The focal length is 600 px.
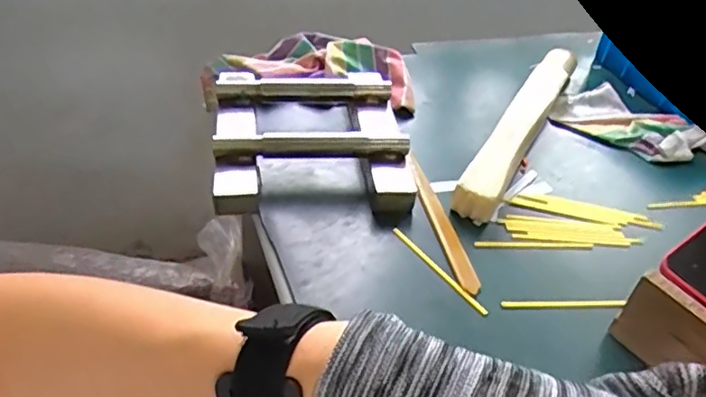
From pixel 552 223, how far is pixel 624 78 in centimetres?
32.4

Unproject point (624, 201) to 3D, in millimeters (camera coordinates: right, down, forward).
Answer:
(265, 3, 592)

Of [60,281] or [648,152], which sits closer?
[60,281]

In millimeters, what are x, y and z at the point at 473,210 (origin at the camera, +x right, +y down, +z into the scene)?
(109, 11, 548)

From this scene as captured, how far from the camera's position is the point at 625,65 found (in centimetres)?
77.4

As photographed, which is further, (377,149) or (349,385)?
(377,149)

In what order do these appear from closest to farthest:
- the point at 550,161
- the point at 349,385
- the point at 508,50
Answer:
the point at 349,385 → the point at 550,161 → the point at 508,50

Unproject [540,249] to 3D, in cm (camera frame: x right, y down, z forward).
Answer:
(16.6, 4.5, 53.5)

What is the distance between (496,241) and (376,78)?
23.9 centimetres

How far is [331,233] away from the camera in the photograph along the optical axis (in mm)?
519

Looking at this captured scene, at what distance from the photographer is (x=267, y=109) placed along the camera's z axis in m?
0.655

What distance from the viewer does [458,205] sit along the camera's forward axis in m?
0.553

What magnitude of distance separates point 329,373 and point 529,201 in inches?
16.18

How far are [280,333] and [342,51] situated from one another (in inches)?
21.24

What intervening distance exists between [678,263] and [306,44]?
0.477m

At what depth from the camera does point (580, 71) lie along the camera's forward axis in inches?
33.09

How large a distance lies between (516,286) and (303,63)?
36.4 centimetres

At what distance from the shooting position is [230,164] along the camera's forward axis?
54.6 cm

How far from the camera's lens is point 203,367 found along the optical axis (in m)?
0.239

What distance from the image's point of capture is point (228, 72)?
2.151 ft

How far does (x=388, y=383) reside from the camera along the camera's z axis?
212 millimetres

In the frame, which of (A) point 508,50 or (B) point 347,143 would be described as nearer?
(B) point 347,143

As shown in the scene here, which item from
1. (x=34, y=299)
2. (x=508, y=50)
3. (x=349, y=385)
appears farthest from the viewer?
(x=508, y=50)
